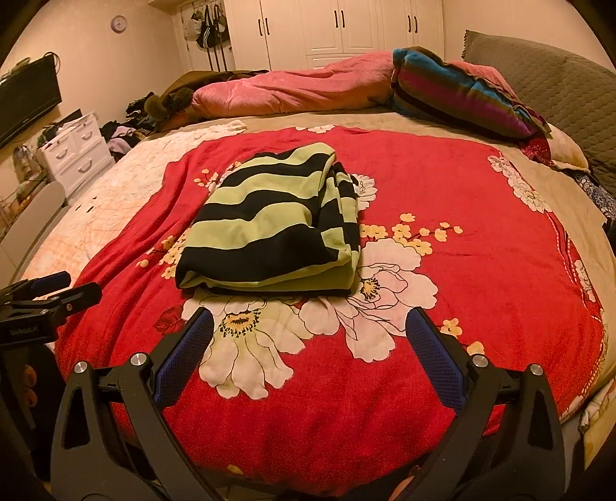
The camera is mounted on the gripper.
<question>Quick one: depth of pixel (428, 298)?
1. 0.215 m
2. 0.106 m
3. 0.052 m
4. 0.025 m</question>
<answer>1. 0.215 m</answer>
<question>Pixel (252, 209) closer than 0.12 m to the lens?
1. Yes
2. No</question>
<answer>2. No</answer>
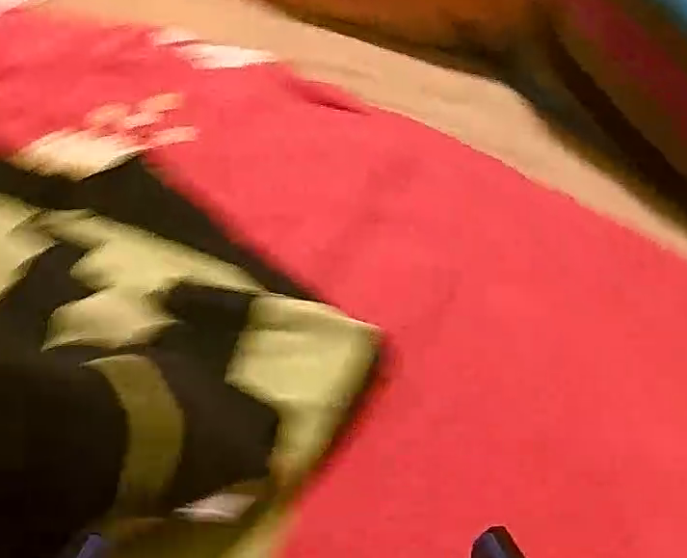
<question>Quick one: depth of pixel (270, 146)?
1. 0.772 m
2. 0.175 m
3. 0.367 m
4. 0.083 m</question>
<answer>3. 0.367 m</answer>
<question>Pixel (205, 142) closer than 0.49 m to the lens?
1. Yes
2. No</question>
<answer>1. Yes</answer>
